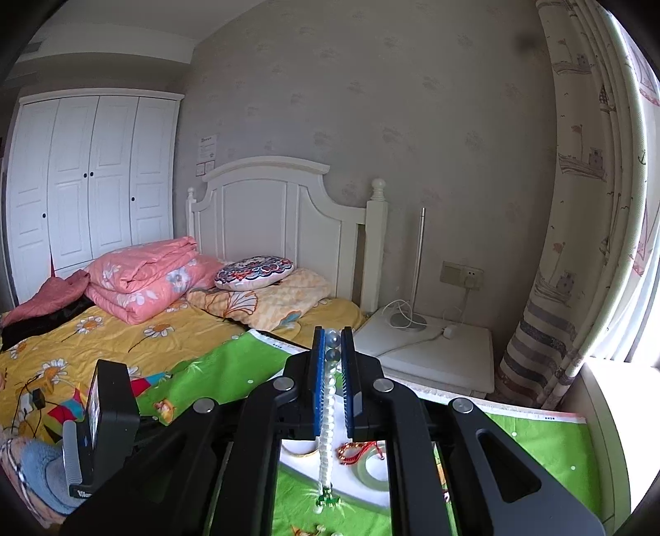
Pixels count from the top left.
### Give me the direct distance from point (472, 350) to point (466, 361). I need it in centimeters. Use a full sentence.
Point (472, 350) and point (466, 361) sit about 8.1 cm from each other.

### Is point (216, 134) more remote from the camera than point (472, 350)?
Yes

### what depth is point (466, 361) at
I need it in centimeters. Use a full sentence.
Seen from the camera, point (466, 361) lies at a depth of 72.4 cm.

